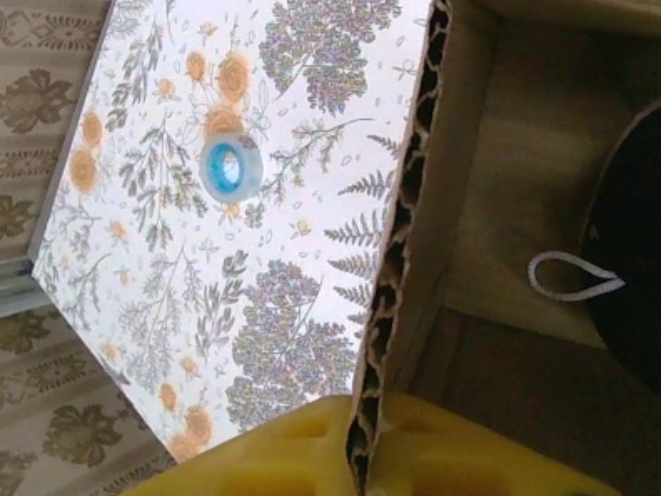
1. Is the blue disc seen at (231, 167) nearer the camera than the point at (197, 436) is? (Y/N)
Y
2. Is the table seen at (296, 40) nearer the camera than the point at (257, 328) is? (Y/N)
Y
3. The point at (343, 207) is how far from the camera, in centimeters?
42.0
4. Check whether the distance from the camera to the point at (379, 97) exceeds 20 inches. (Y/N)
N
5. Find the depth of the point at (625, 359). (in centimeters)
20.5
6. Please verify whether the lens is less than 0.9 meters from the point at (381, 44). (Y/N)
Y
